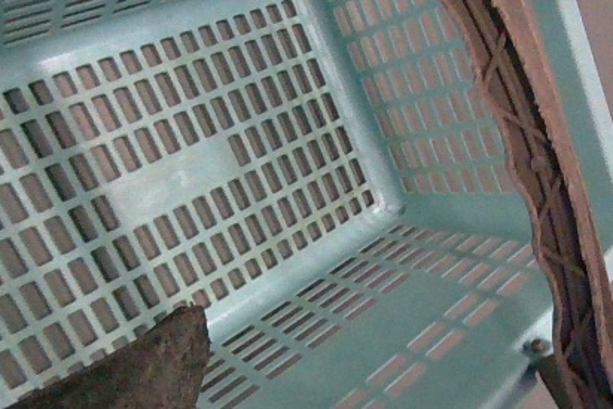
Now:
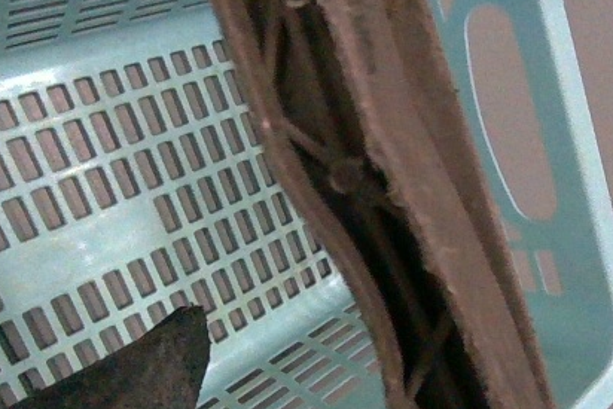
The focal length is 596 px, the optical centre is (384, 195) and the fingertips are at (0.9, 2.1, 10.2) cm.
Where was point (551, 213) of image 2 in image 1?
[567, 139]
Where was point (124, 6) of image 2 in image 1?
out of view
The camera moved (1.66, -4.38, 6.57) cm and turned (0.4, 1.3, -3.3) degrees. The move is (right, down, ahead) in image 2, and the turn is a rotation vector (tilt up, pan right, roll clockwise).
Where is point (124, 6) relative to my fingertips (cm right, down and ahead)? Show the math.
Same point in image 1: out of view, so can't triangulate
Estimated depth: about 27.5 cm
Right of the camera = (x - centre x) * depth / focal length = (124 - 384) * 27.5 / 596 = -12.0 cm
Down from the camera = (y - centre y) * depth / focal length = (6 - 195) * 27.5 / 596 = -8.7 cm
From the fingertips = (right, down, depth) - fingertips = (-12.0, -8.7, 27.5) - (0.9, 2.1, 10.2) = (-12.9, -10.8, 17.3) cm
Would closing now pinch that exact spot? no
